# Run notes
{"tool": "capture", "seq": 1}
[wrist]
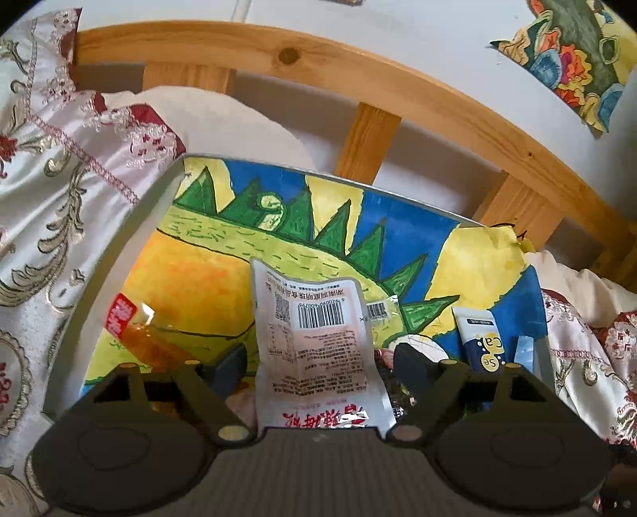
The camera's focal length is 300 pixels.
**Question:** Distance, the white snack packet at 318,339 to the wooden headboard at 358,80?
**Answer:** ~24.2cm

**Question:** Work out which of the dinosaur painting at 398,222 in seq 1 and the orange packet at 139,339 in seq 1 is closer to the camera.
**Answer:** the orange packet

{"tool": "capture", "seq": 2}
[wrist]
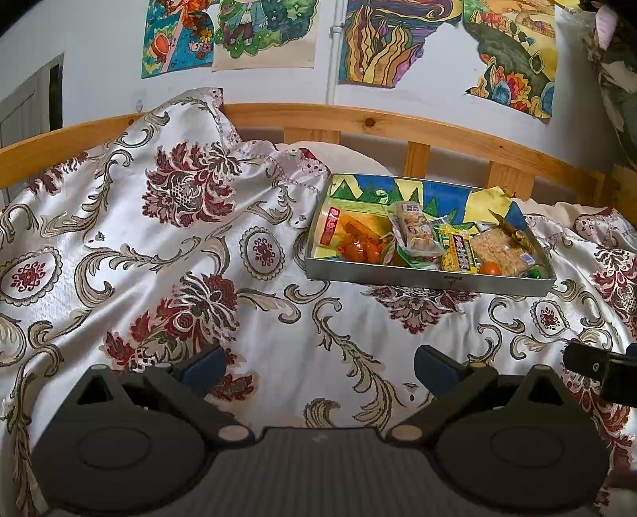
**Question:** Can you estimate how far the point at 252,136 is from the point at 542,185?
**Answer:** ~67.0cm

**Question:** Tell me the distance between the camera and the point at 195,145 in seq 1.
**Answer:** ~24.3cm

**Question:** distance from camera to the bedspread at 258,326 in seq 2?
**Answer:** ~27.1cm

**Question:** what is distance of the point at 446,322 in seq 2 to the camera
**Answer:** ~29.7cm

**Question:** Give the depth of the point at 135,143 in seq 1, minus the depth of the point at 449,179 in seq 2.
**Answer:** -36.1cm

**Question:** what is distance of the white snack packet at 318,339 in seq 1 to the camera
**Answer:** ~19.2cm

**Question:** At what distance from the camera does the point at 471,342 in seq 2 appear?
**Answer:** ~27.1cm

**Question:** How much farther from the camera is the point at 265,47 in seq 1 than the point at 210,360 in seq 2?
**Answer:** 10.8cm

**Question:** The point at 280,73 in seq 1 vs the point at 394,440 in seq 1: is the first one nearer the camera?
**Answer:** no

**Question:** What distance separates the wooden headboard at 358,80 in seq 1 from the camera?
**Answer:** ~24.1cm

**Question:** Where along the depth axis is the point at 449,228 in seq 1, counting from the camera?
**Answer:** ~26.5cm

